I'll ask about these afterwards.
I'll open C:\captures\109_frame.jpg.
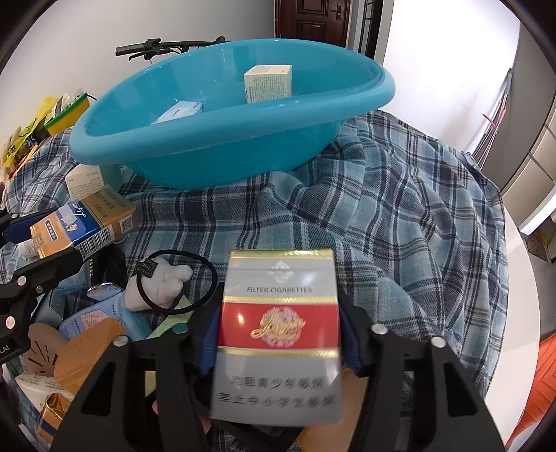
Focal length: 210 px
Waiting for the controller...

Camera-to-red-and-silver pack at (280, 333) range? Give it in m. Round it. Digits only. 0.09
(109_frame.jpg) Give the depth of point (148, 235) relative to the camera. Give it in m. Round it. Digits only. 0.17
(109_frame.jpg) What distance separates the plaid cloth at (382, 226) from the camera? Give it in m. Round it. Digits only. 0.16
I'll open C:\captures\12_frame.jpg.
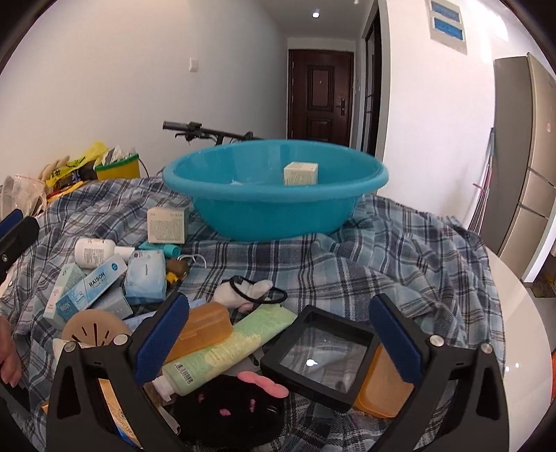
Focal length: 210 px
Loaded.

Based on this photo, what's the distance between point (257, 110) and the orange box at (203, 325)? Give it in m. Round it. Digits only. 2.63
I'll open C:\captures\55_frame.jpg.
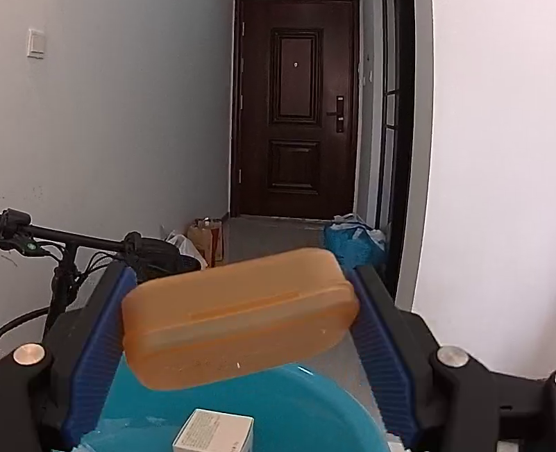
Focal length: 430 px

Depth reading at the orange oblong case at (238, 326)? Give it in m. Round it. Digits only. 0.10
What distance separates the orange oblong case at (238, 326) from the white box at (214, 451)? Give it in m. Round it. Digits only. 0.28
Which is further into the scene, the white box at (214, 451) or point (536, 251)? point (536, 251)
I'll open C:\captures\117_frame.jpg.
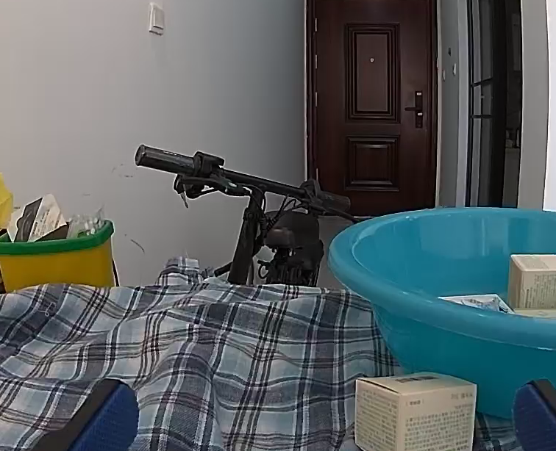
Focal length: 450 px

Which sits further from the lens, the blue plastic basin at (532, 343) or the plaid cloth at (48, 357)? plaid cloth
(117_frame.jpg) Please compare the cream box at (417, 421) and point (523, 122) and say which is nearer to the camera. cream box at (417, 421)
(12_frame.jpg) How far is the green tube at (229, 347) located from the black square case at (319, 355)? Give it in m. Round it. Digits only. 0.07
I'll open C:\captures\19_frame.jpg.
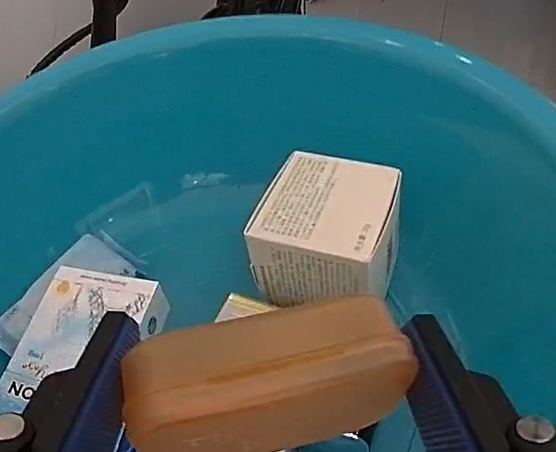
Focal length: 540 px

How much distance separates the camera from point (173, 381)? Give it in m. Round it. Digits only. 0.09
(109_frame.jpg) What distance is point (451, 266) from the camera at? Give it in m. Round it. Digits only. 0.14
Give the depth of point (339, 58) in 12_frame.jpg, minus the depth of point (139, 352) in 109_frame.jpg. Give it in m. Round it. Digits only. 2.76
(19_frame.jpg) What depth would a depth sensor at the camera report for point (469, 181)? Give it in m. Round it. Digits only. 0.23
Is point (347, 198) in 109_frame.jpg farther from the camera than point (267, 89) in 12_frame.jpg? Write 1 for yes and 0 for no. 0
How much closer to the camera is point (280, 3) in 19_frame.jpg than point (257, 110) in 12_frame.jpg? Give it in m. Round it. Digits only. 1.06
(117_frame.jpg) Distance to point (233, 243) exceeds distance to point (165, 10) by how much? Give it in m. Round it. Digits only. 0.84
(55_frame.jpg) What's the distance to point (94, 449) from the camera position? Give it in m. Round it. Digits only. 0.34
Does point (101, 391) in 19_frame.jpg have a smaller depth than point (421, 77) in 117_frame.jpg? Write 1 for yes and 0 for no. 1
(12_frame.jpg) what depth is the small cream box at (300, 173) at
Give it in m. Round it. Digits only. 0.38
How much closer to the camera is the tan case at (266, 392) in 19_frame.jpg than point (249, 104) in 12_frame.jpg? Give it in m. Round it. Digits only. 1.92
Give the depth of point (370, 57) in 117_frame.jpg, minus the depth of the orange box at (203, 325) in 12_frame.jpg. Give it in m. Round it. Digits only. 3.82
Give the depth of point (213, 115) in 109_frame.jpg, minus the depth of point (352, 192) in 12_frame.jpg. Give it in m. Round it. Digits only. -0.11
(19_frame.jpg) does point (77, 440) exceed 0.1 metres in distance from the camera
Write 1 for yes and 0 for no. 0
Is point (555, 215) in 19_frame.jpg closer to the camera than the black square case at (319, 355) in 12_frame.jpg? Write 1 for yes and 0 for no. 0
